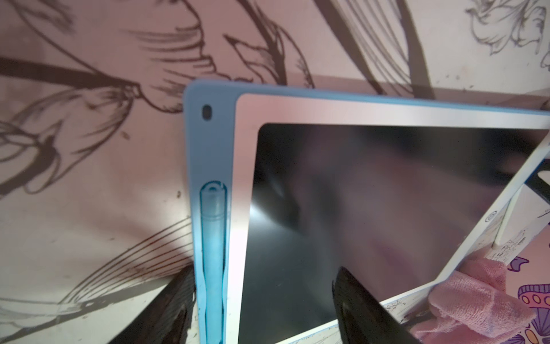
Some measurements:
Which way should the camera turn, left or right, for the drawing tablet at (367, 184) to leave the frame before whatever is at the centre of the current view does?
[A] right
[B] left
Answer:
[B]
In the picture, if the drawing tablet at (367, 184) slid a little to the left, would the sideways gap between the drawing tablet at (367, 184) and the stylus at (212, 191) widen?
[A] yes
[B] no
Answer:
[B]
